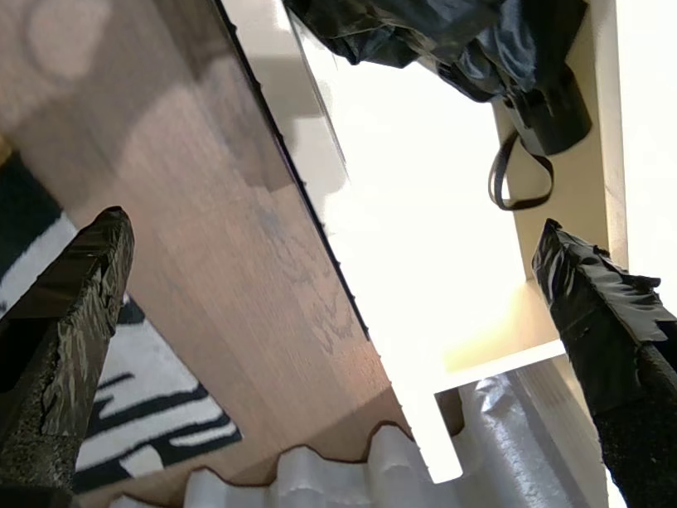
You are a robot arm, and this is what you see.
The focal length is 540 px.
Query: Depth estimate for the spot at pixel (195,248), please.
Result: 71.2 centimetres
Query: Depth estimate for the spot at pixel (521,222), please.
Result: 40.5 centimetres
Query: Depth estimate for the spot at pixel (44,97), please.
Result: 57.6 centimetres
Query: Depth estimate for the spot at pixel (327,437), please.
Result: 95.2 centimetres
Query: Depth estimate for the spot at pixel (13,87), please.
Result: 56.5 centimetres
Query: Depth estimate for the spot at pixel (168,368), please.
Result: 81.7 centimetres
